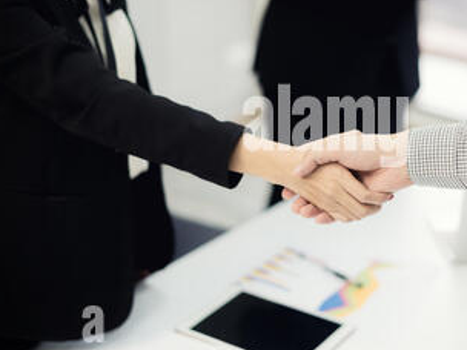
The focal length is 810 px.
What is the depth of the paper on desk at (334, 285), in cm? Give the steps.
Endpoints: (238, 285), (410, 276)
Real span ≈ 32.6 cm
Span in pixels = sqrt((410 - 238)^2 + (285 - 276)^2) = 172 px
Depth = focal length * real span / span in pixels = 810 * 32.6 / 172 = 153.5 cm
